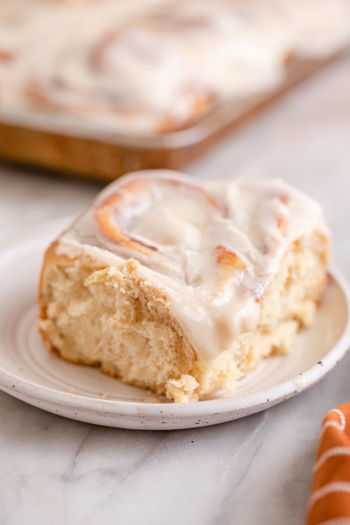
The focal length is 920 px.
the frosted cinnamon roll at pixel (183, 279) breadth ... 3.2 in
